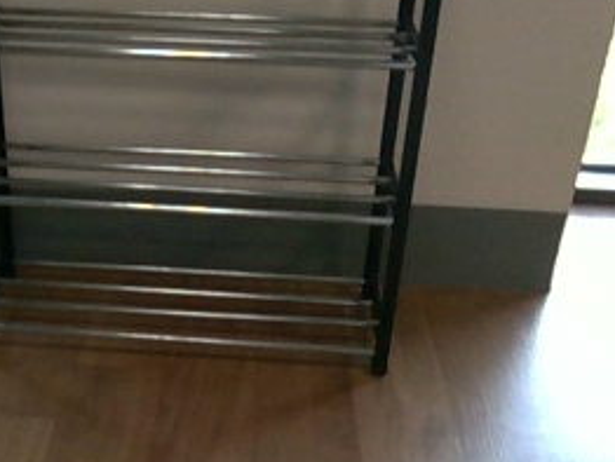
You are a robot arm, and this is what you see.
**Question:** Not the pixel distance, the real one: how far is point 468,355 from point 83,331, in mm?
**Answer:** That's roughly 452mm.

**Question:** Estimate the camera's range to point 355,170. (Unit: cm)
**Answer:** Looks like 121.4cm.

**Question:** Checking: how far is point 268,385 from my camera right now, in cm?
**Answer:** It's about 102.8cm away.

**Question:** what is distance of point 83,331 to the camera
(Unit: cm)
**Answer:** Its depth is about 108.6cm.

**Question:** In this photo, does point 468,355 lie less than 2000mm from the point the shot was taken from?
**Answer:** yes

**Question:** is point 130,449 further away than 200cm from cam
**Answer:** no

